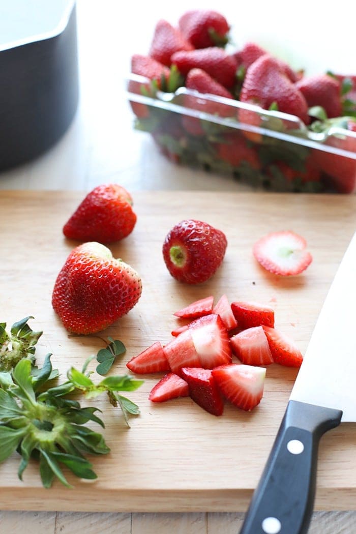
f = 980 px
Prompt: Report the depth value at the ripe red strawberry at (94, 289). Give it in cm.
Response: Roughly 47.7 cm.

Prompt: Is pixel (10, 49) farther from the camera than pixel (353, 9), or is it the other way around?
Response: Pixel (353, 9).

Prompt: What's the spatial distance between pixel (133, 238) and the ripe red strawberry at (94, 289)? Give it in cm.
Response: Roughly 8.2 cm.

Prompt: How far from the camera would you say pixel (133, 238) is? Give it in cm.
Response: Roughly 55.3 cm.

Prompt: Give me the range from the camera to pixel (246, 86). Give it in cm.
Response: Roughly 59.4 cm.

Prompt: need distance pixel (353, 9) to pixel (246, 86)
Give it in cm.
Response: Roughly 15.5 cm.

